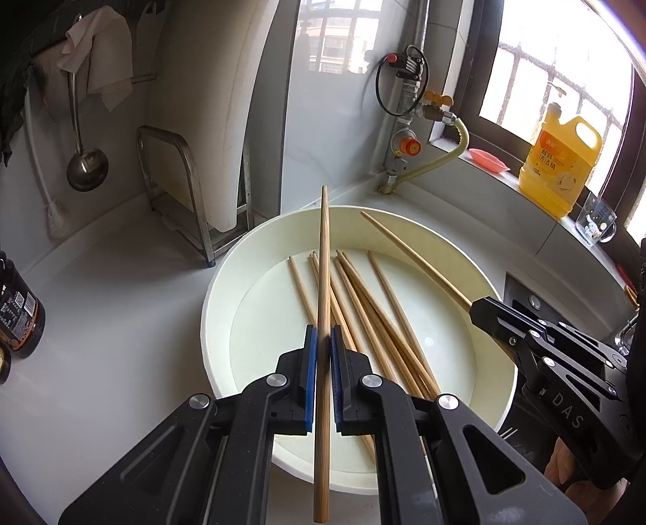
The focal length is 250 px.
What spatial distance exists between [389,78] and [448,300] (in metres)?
0.379

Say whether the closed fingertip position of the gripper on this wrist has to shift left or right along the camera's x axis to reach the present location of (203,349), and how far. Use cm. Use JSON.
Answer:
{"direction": "left", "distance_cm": 8.0}

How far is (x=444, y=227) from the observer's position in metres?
0.453

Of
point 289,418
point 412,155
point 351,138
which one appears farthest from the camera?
point 412,155

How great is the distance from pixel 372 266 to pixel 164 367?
0.885 feet

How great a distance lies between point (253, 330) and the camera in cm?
22.4

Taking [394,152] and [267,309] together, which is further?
[394,152]

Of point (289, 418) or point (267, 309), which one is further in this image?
point (267, 309)

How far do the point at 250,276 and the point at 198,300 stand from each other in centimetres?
7.9

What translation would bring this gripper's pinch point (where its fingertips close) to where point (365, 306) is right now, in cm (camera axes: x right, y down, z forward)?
(4.5, 0.4, 12.7)

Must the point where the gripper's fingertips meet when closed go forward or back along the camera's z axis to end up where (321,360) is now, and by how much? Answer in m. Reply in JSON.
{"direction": "back", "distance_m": 0.020}

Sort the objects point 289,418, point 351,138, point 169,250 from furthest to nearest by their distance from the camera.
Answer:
point 351,138 → point 169,250 → point 289,418

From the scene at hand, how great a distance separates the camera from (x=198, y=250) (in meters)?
0.300

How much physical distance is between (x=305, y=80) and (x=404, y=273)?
262 millimetres

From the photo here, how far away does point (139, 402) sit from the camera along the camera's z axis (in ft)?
0.555

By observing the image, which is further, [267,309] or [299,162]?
[299,162]

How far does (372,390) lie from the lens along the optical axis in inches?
2.86

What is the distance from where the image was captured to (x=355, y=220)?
0.301 metres

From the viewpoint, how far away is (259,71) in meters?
0.193

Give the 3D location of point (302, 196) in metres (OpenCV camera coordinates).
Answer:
(-0.029, -0.103, 0.336)

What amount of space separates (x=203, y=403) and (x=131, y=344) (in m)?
0.234

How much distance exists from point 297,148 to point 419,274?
22.3cm

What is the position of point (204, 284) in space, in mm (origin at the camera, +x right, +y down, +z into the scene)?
(-149, 17, 284)

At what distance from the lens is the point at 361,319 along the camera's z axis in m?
0.246

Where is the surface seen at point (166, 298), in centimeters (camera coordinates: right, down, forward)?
(-19.3, 3.4, 26.0)

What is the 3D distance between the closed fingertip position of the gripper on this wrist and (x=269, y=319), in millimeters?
120

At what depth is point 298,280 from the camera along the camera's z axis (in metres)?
0.272
